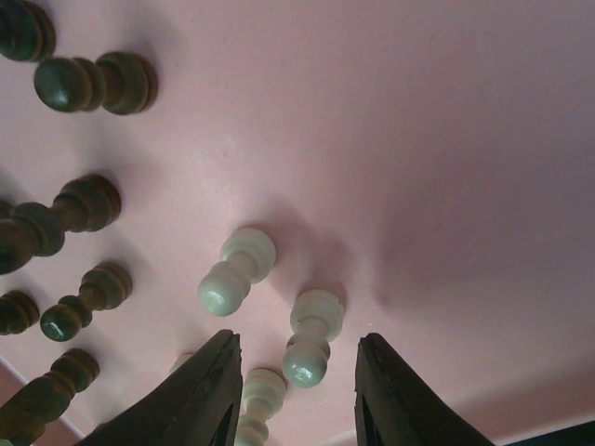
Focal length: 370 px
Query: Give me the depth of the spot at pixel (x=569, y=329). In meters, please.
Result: about 0.097 m
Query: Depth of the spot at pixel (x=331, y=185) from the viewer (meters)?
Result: about 0.097 m
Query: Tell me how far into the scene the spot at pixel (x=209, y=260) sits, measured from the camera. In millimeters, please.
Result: about 114 mm
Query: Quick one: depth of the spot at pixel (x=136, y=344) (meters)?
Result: about 0.136 m
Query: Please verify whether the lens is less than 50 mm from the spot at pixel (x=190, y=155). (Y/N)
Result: N
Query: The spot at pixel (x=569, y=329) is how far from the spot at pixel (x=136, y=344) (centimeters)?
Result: about 14.0 cm
